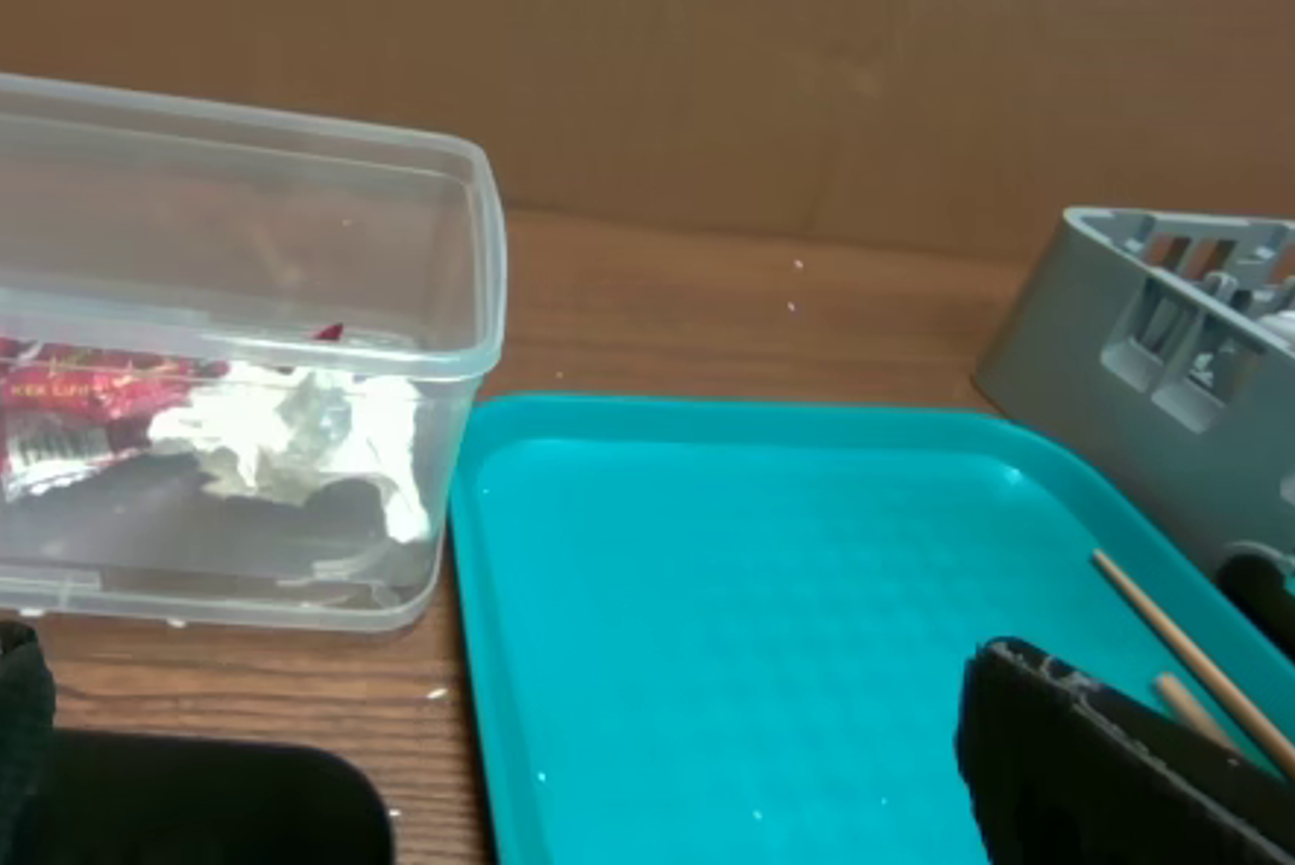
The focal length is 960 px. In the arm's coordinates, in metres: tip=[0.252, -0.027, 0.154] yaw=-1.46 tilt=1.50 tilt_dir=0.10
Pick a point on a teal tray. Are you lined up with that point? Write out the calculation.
Teal tray: at (745, 567)
Spot straight below the gripper: below the picture
Error right in the picture: about 0.120 m
Error up in the picture: about 0.206 m
Picture right, in the arm's axes = (cos(yaw), sin(yaw)) = (cos(-1.46), sin(-1.46)) = (0.111, -0.994)
Picture up, in the arm's axes = (-sin(yaw), cos(yaw)) = (0.994, 0.111)
Move = error right * picture right + error up * picture up = 0.120 * (0.111, -0.994) + 0.206 * (0.994, 0.111) = (0.218, -0.096) m
Target = tip + move = (0.252, -0.027) + (0.218, -0.096) = (0.470, -0.123) m
Length of the move = sqrt(0.218^2 + (-0.096)^2) = 0.238 m
Lined up (within 0.02 m)? 0.238 >= 0.02, so no
